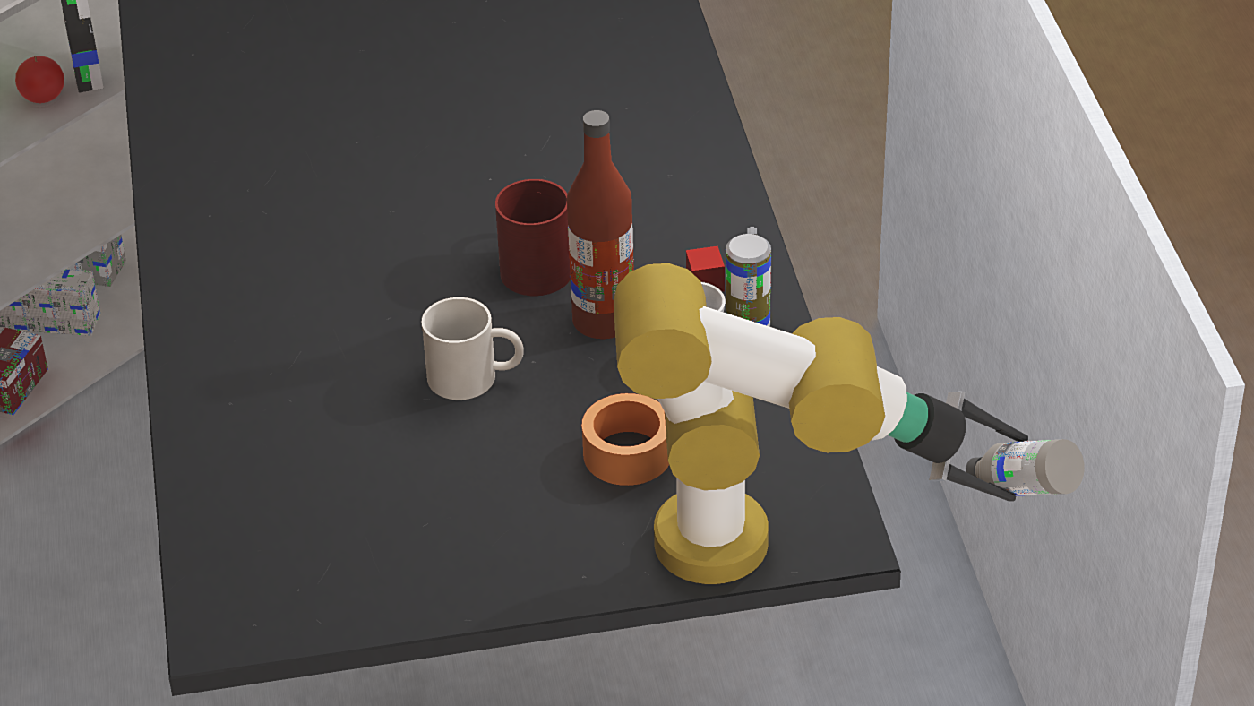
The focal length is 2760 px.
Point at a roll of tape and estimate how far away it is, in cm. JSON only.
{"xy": [622, 458], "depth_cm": 310.0}
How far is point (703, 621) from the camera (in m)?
4.090
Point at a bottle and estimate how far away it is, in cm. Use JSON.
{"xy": [597, 232], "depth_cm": 320.8}
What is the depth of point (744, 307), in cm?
325.9
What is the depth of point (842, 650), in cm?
404.0
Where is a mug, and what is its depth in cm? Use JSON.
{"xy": [533, 236], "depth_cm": 331.7}
